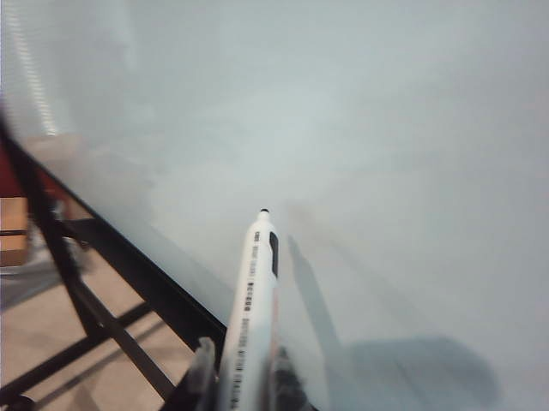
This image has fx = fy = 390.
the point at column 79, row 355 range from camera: 1.719m
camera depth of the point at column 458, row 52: 0.150m
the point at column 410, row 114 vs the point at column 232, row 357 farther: The point at column 410, row 114
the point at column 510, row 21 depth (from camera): 0.134m
